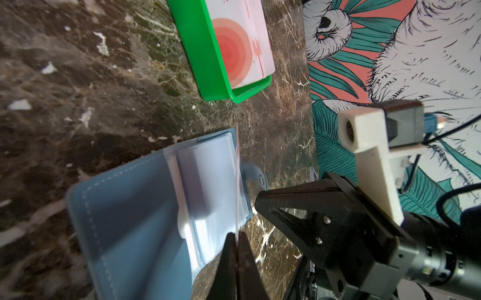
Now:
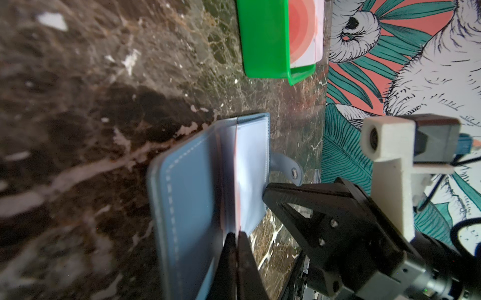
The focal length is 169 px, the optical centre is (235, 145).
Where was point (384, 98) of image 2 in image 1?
[367, 87]
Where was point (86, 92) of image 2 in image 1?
[51, 148]
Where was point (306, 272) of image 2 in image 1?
[313, 271]
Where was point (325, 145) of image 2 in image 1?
[318, 141]
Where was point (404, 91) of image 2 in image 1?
[385, 76]
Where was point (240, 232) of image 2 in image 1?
moved
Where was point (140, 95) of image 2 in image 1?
[98, 140]
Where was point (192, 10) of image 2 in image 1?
[138, 63]
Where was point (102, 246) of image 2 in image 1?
[77, 263]
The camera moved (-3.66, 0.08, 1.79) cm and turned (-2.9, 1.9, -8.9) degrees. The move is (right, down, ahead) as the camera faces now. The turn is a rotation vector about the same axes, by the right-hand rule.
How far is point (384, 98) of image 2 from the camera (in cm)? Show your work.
Match in image 1: (367, 87)
Lens distortion: small
Corrected for the turn = (367, 87) rotated by (2.9, -1.9, 8.9) degrees = (368, 100)
Shift in x = 368 − 384 = -16 px
Pixels from centre = 368 − 235 = 133 px
Depth = (focal length × move right − pixels from centre × move ahead) / shift = (169 × (-3.66) − 133 × 1.79) / (-16) = (-618.54 − 238.07) / (-16) = -856.61 / (-16) = 53.5 cm
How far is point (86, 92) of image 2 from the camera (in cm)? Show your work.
Match in image 1: (51, 148)
Lens distortion: small
Corrected for the turn = (51, 148) rotated by (2.9, -1.9, 8.9) degrees = (40, 109)
Shift in x = 40 − 86 = -46 px
Pixels from centre = 40 − 235 = -195 px
Depth = (focal length × move right − pixels from centre × move ahead) / shift = (169 × (-3.66) − (-195) × 1.79) / (-46) = (-618.54 − (-349.05)) / (-46) = -269.49 / (-46) = 5.9 cm
